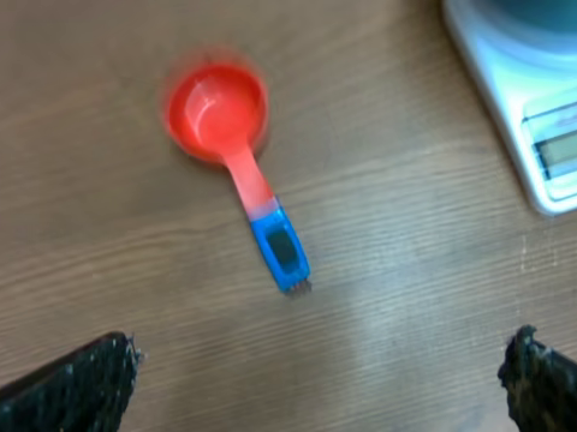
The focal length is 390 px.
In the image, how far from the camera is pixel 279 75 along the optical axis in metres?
0.29

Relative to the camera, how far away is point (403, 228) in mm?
244

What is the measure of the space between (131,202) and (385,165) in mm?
173

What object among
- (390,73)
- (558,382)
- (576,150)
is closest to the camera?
(558,382)

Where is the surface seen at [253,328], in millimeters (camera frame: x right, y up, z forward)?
(-21, -68, 240)

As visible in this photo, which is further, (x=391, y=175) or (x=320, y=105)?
(x=320, y=105)

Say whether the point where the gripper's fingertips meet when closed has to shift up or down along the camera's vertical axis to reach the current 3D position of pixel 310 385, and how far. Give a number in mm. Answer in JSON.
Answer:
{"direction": "down", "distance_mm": 65}

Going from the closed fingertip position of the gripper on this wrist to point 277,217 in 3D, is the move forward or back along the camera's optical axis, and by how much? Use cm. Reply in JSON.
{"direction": "forward", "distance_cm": 14.3}

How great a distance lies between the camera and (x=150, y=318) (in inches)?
9.86

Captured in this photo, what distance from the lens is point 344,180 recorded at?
0.847 feet

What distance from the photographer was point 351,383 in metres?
0.22

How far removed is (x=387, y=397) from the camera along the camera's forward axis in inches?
8.62

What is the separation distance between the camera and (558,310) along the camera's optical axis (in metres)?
0.22

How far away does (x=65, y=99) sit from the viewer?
30.5cm

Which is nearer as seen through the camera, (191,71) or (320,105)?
(191,71)

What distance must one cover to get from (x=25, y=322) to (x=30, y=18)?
0.788 feet

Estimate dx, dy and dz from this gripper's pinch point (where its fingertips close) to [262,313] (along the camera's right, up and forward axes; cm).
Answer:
(-2.3, -2.6, 14.7)

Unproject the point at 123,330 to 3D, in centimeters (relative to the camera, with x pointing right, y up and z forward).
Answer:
(-10.1, -7.1, 25.1)

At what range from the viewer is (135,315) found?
25.2cm

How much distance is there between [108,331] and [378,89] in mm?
239

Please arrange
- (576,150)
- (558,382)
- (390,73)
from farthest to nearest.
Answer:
(390,73)
(576,150)
(558,382)

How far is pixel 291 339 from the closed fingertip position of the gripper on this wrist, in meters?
0.15

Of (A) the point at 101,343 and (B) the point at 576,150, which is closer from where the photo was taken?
(A) the point at 101,343

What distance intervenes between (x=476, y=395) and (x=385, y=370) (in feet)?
0.17

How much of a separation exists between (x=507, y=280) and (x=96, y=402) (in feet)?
0.74

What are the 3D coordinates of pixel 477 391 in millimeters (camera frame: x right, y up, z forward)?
(108, -101, 213)

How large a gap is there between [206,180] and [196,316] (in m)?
0.09
